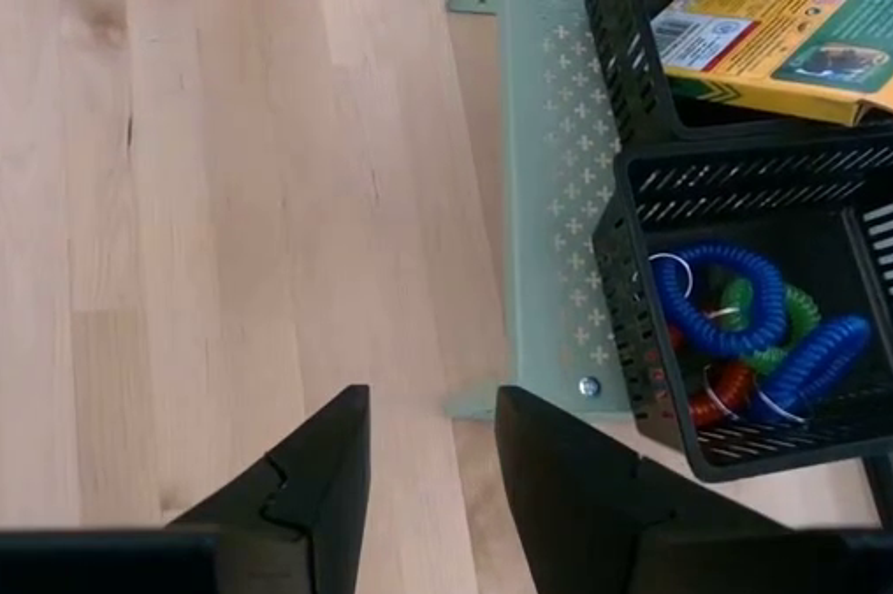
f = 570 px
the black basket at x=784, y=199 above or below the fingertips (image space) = above
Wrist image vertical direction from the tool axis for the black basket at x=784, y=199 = up
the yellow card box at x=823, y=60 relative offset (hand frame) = right: 15 cm, up: 7 cm and forward: 13 cm
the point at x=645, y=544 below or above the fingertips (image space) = below
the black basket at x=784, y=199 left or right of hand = right
